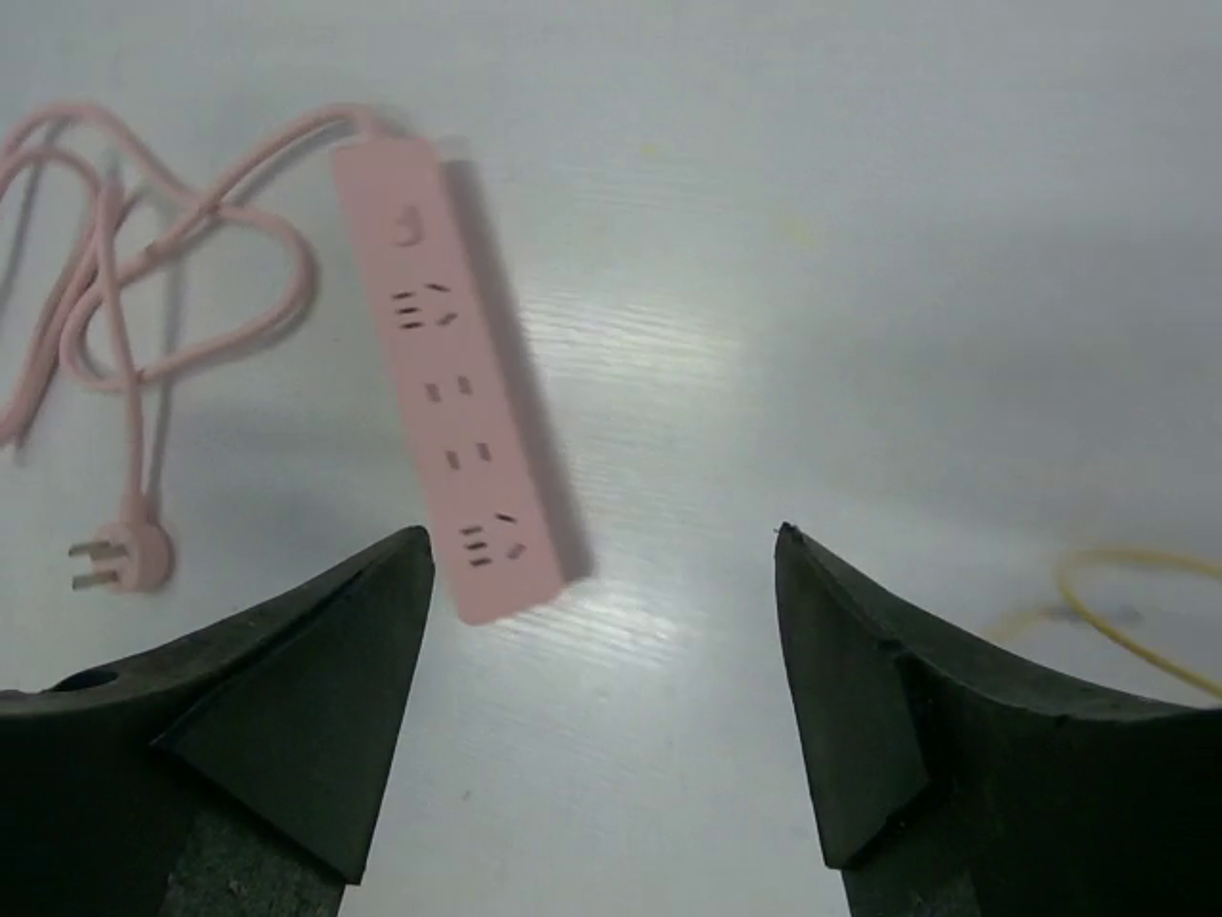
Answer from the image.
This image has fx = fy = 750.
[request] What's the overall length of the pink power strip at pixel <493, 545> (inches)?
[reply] 8.1 inches
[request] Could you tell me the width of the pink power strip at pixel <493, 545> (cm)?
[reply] 4.3 centimeters
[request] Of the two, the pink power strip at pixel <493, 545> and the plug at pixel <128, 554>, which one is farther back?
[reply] the plug
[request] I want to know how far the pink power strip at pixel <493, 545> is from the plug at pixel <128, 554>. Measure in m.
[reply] 0.209 meters
